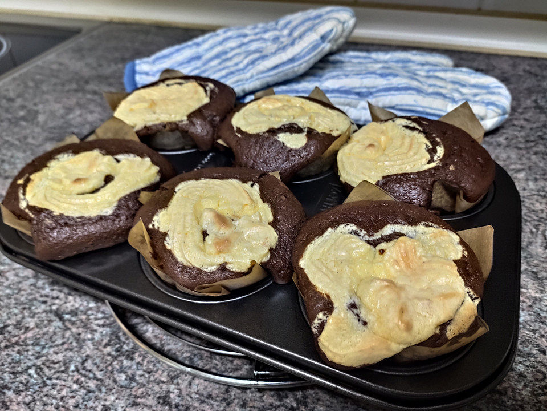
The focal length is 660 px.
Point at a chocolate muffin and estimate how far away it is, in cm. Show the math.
Position in the image: (384, 281)
Endpoints: (296, 274), (482, 289)
Size in pixels = sqrt((482 - 296)^2 + (289 - 274)^2) = 187 px
Real size ≈ 9.2 cm
Depth = focal length * real size / size in pixels = 660 * 9.2 / 187 = 32.5 cm
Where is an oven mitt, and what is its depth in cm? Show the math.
Position in the image: (402, 85)
Endpoints: (245, 97), (509, 95)
Size in pixels = sqrt((509 - 245)^2 + (97 - 95)^2) = 264 px
Real size ≈ 20.5 cm
Depth = focal length * real size / size in pixels = 660 * 20.5 / 264 = 51.2 cm
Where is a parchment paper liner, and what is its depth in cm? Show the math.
Position in the image: (484, 261)
Endpoints: (366, 181), (469, 342)
Size in pixels = sqrt((469 - 366)^2 + (342 - 181)^2) = 191 px
Real size ≈ 10.0 cm
Depth = focal length * real size / size in pixels = 660 * 10.0 / 191 = 34.6 cm
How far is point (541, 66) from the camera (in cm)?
57.2
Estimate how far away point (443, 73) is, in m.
0.532
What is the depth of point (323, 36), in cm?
53.5
